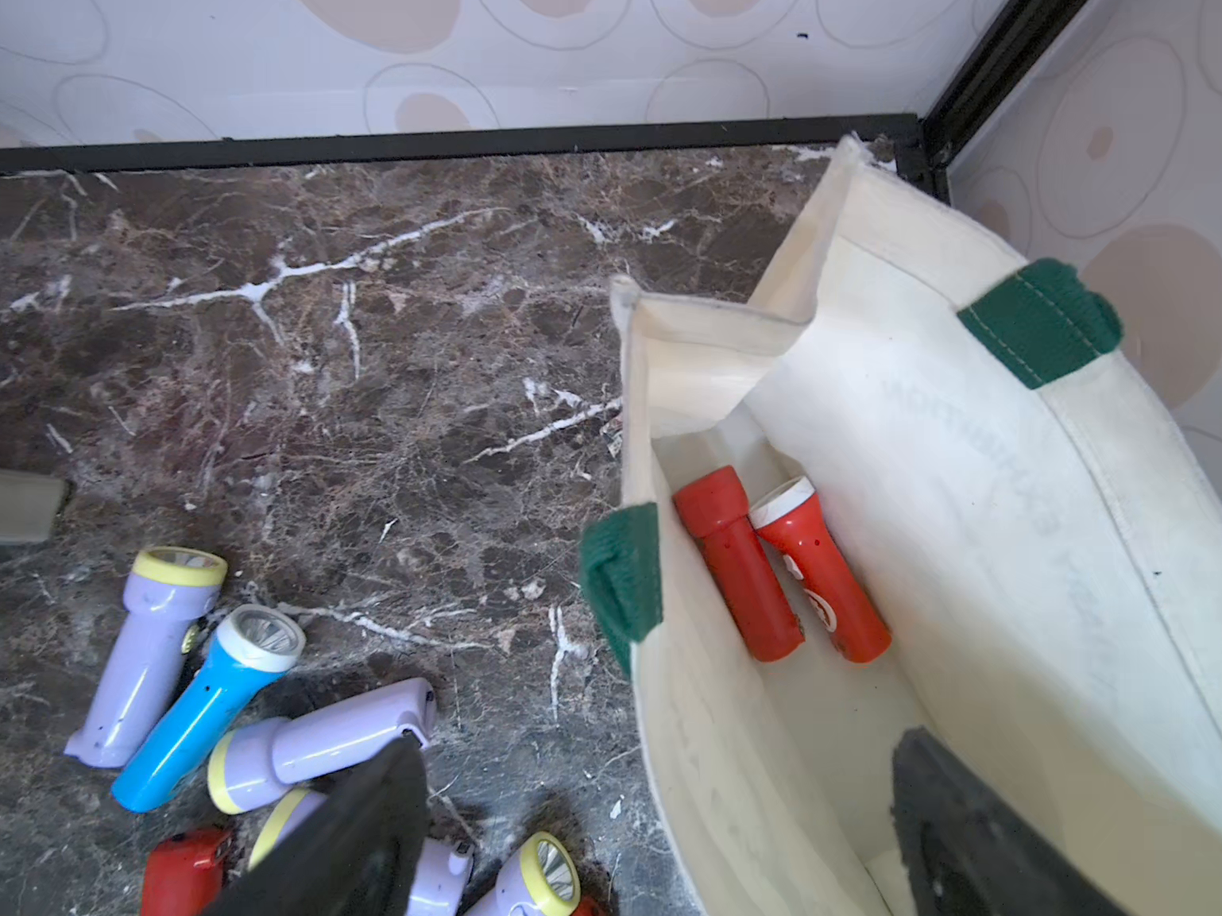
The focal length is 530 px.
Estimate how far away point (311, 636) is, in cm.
36.4
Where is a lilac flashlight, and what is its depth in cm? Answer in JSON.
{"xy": [175, 580], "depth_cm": 32.5}
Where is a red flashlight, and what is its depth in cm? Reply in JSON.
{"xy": [784, 517], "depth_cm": 34.2}
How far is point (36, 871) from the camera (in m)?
0.339
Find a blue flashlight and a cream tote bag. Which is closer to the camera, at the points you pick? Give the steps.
Blue flashlight: pixel (255, 647), depth ~ 32.1 cm
Cream tote bag: pixel (917, 369), depth ~ 24.6 cm
Comparison: 24.6 < 32.1
Closer: cream tote bag
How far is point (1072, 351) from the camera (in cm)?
18.5
